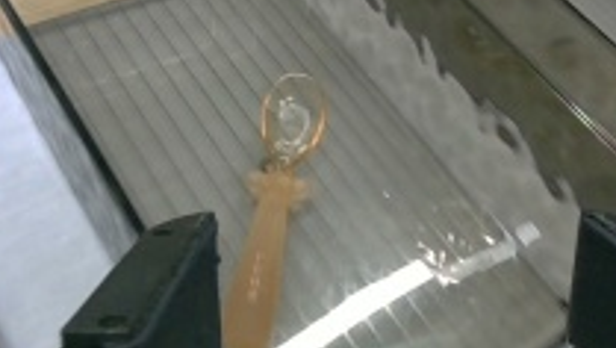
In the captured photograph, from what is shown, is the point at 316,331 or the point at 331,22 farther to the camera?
the point at 331,22

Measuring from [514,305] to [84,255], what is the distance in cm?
17.1

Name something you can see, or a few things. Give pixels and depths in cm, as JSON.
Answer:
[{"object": "small wooden spoon", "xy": [269, 225], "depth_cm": 25.0}]

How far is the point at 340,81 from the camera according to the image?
12.50 inches

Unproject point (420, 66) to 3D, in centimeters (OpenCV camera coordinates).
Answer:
(5.0, -4.8, 28.5)

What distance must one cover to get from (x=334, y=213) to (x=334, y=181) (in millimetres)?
17

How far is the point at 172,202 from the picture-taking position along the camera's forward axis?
0.867 ft

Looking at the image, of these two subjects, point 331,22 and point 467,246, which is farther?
point 331,22

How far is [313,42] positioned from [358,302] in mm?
145

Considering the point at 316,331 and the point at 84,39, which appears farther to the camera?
the point at 84,39

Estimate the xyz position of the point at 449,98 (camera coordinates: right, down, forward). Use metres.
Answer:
(0.061, -0.032, 0.276)

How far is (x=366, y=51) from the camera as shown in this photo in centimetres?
31.7

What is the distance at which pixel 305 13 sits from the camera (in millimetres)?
344

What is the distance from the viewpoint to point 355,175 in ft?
0.93

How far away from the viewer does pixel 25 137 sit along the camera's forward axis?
274mm

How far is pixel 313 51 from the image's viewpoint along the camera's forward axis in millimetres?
328

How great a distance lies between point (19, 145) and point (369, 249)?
0.493ft

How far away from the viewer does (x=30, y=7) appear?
1.007ft
